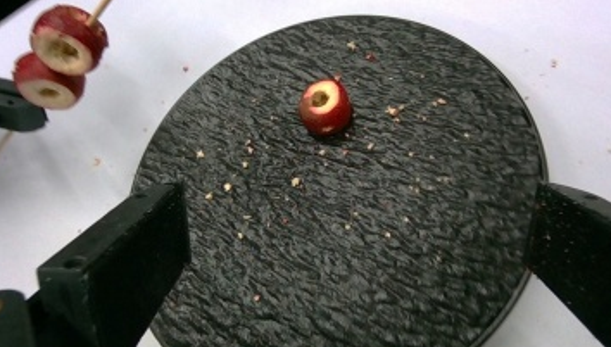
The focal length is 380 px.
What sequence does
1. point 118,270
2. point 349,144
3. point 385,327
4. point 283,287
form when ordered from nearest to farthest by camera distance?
1. point 118,270
2. point 385,327
3. point 283,287
4. point 349,144

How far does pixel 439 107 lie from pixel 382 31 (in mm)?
61

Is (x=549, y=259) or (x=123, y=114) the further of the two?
(x=123, y=114)

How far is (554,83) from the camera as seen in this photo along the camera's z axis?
0.19 metres

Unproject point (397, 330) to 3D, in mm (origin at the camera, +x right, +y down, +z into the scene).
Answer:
(37, 62, 147)

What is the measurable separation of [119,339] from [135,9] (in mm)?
358

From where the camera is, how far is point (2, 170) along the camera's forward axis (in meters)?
0.30

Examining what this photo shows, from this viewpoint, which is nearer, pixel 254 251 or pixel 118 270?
pixel 118 270

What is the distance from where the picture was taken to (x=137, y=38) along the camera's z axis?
1.067 feet

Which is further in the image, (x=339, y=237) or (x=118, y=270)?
(x=339, y=237)

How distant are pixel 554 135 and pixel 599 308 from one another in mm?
135

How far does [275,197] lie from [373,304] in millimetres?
75

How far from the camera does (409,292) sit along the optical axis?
0.508ft

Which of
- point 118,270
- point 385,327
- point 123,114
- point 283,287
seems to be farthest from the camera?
point 123,114

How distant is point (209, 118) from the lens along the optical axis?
23.2 centimetres

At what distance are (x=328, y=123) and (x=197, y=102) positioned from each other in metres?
0.09

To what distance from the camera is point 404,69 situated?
20.6 cm

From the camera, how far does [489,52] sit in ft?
0.70

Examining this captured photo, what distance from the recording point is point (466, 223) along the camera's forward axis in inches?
6.29

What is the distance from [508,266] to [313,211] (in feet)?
0.30

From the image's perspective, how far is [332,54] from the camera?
22.6 centimetres

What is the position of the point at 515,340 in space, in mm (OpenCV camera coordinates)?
(85, 68, 148)

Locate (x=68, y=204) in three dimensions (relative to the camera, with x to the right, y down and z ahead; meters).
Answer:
(-0.159, 0.021, 0.258)
